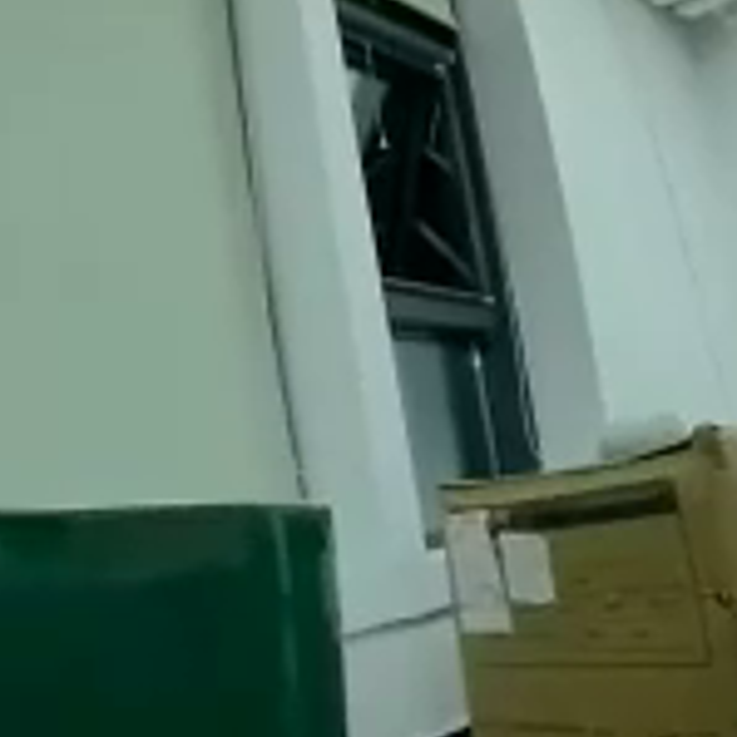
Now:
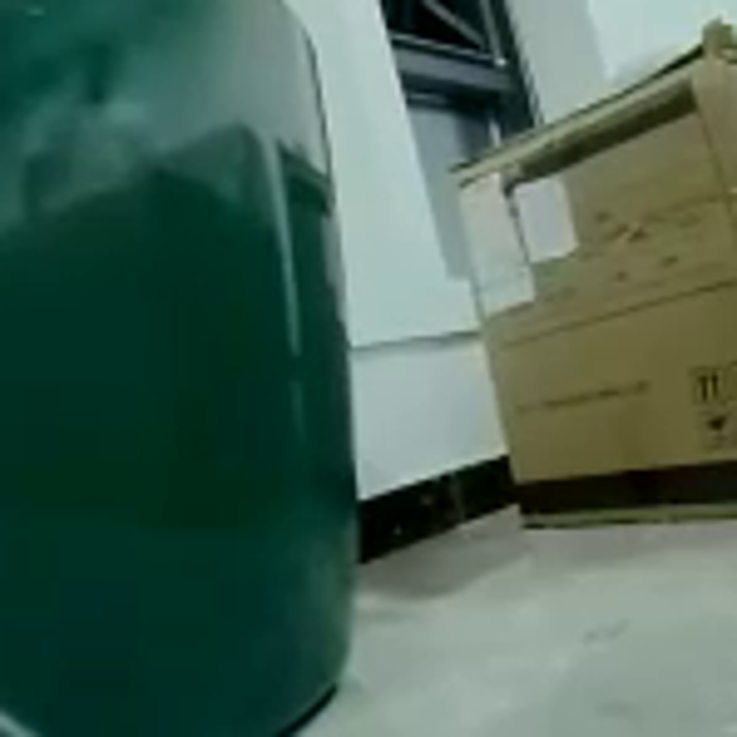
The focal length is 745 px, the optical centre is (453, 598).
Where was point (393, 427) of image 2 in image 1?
[368, 718]
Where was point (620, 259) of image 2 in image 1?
[595, 620]
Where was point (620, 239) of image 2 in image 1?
[596, 603]
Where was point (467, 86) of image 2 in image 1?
[454, 326]
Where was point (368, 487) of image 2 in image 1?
out of view
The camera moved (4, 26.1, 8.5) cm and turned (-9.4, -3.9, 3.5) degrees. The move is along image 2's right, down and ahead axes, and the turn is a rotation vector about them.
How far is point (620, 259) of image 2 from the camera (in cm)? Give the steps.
Same point in image 1: (595, 620)
Lens distortion: too large to triangulate
Depth: about 82.1 cm
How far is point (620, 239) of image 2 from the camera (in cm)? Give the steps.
Same point in image 1: (596, 603)
Lens distortion: too large to triangulate
Depth: about 80.8 cm
